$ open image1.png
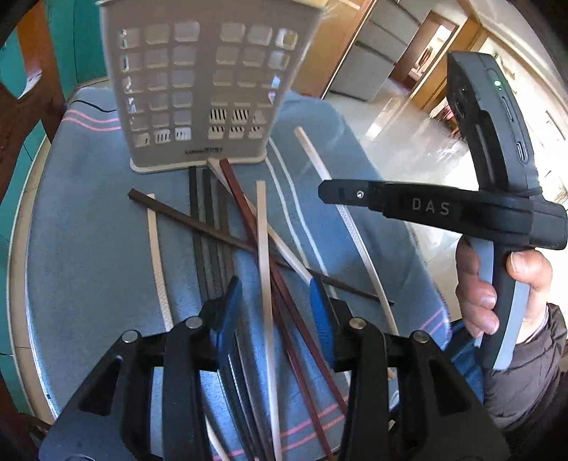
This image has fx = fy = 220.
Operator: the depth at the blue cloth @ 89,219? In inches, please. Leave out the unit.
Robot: 4.6
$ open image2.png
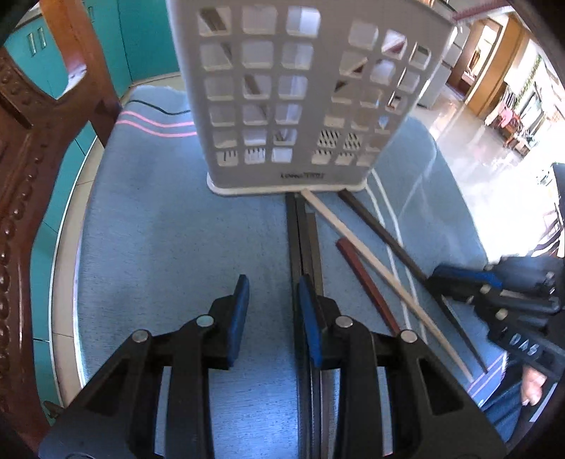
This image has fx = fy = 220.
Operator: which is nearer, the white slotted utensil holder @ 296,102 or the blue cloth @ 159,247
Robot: white slotted utensil holder
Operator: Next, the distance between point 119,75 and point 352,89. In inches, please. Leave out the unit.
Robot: 52.0
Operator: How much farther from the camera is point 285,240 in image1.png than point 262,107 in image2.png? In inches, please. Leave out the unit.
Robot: 2.3
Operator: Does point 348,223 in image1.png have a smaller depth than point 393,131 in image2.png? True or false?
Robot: false
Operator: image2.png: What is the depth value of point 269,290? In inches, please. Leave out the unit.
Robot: 4.7
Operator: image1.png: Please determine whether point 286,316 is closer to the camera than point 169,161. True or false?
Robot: true
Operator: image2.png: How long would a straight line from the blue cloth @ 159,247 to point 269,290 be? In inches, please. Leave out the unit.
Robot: 2.8
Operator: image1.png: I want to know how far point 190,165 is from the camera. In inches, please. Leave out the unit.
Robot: 6.5
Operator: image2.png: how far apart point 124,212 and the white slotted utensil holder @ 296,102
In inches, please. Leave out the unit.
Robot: 5.1
